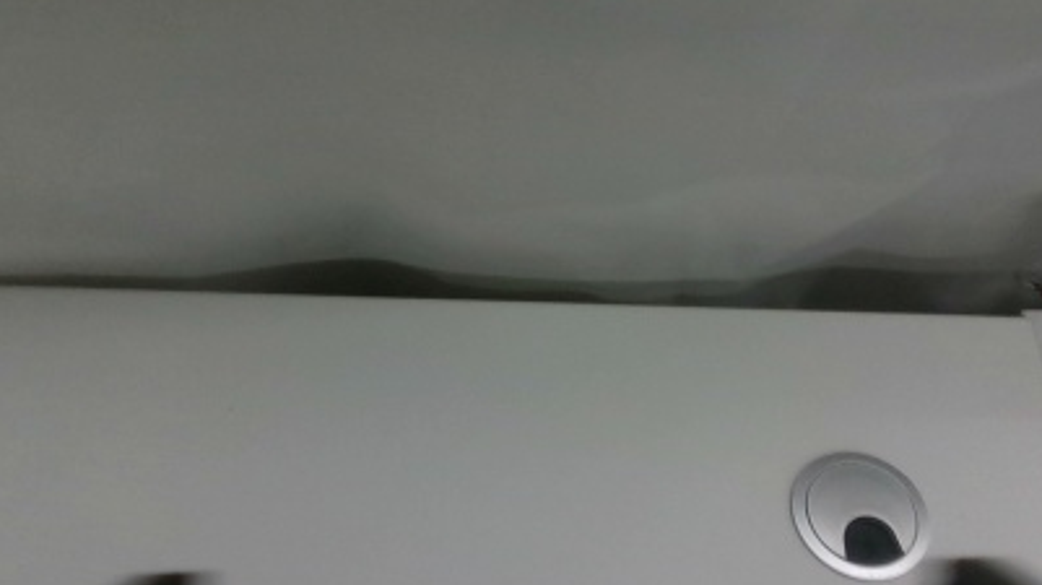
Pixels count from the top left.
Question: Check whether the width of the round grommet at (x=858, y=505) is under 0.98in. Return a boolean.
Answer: False

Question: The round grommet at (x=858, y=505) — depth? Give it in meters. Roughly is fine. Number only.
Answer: 0.47

